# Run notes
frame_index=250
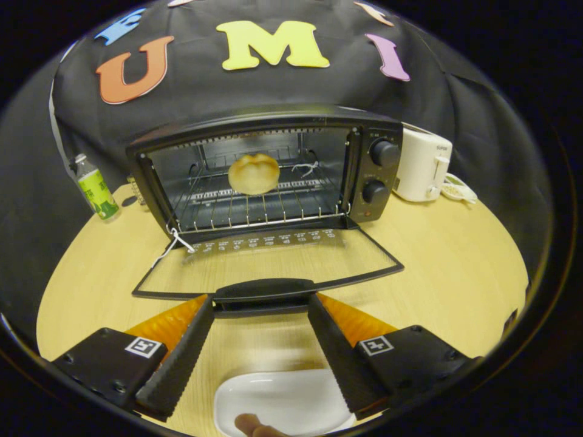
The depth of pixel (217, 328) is 0.174 metres.
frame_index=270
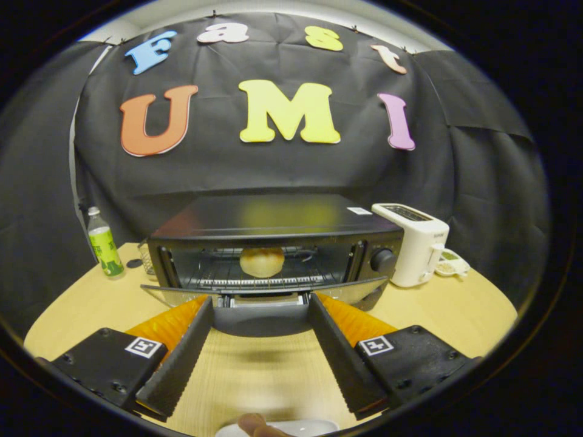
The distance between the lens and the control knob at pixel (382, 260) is 0.230 metres.
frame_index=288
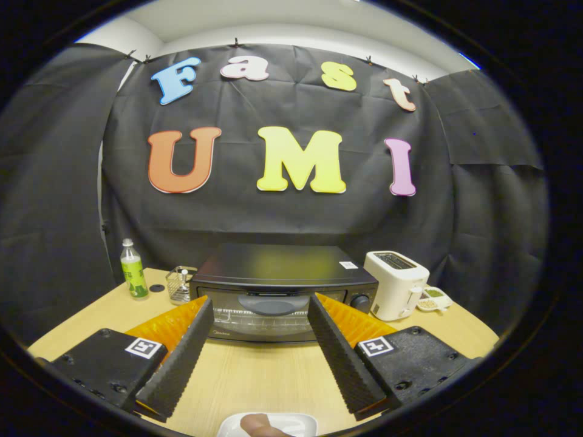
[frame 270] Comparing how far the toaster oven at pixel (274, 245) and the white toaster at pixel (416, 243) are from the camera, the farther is the white toaster.
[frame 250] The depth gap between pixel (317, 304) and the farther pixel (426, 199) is 0.228 metres.
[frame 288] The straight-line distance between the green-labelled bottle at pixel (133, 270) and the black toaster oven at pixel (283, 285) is 0.402 metres.
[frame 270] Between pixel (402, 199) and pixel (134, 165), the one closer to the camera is pixel (134, 165).
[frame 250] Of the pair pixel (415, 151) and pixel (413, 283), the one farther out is pixel (415, 151).
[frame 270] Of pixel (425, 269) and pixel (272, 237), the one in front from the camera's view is pixel (272, 237).
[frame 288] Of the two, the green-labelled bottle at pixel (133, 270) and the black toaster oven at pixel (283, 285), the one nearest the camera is the black toaster oven.
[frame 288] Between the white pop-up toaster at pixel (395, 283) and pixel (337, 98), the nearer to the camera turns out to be the white pop-up toaster at pixel (395, 283).
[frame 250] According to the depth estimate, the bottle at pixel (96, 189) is 0.269 metres from the camera.
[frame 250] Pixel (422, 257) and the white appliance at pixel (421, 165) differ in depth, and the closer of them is pixel (422, 257).
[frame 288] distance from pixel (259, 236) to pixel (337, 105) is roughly 0.777 metres
